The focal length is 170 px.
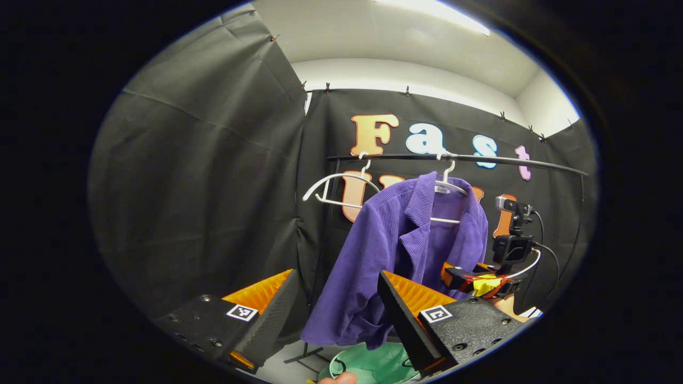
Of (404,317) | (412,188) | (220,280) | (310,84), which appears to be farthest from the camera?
(310,84)

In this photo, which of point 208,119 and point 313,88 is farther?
point 313,88

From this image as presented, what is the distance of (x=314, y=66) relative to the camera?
142.1cm

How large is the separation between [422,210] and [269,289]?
11.54 inches

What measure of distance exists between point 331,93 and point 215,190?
1.037 metres

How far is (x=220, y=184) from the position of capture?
442 mm

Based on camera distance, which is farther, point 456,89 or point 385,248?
point 456,89

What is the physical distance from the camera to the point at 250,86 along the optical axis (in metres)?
0.454

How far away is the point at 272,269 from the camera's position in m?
0.725

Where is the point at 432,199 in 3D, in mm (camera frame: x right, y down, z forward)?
(184, 13, 305)

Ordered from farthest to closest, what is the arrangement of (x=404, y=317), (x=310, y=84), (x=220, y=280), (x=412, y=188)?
(x=310, y=84) → (x=220, y=280) → (x=412, y=188) → (x=404, y=317)

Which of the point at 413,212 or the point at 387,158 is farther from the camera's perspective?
the point at 387,158

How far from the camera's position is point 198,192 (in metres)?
0.359

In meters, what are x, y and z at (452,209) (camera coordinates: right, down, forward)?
(0.287, 0.045, 0.368)

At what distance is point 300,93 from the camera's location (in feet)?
2.989

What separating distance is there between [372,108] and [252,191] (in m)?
0.863

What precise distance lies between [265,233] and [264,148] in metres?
0.435

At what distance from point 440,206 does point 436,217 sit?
32 millimetres

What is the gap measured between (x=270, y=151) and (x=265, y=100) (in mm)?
275

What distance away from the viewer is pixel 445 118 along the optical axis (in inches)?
32.00

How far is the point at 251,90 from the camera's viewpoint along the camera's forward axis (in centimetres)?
46.7

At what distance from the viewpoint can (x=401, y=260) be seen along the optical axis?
0.291m

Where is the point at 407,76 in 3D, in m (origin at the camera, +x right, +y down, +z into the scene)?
(0.753, -1.492, 1.346)
